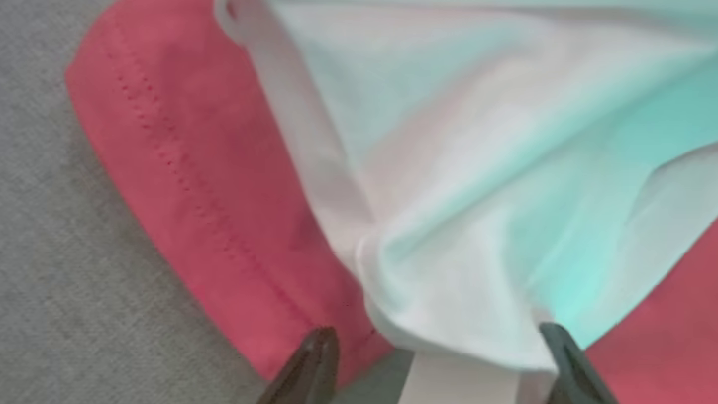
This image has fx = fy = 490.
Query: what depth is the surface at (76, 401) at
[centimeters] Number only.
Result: 11.4
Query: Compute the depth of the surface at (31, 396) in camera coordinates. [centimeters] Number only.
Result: 11.4
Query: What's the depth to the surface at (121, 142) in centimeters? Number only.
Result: 12.7
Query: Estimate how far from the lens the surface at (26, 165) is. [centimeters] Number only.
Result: 14.4
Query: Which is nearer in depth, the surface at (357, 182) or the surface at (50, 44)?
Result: surface at (357, 182)
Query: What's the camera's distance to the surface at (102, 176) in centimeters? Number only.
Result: 14.2
